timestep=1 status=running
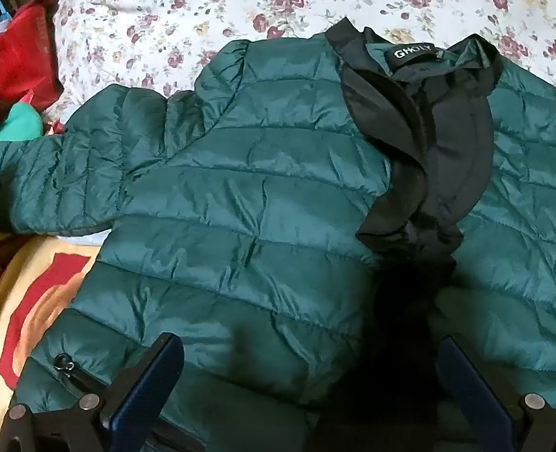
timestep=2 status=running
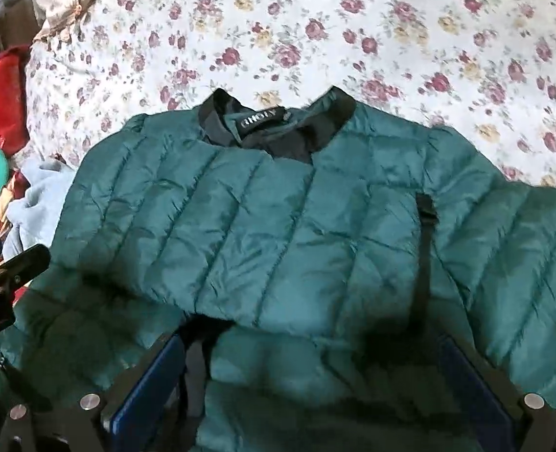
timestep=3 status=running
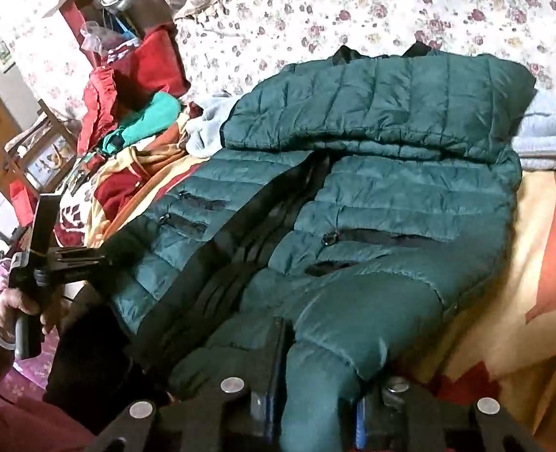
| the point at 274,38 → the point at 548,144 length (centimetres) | 62.7 |
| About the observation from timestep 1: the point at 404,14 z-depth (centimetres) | 24.6 |
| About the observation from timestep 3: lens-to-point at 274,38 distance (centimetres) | 63.8 |
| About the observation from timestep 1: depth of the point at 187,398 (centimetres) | 13.4 |
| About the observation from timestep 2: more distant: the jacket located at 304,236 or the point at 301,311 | jacket located at 304,236 |
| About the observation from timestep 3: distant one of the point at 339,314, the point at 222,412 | point at 339,314 |
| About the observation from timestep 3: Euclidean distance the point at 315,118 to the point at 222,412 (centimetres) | 36.6 |
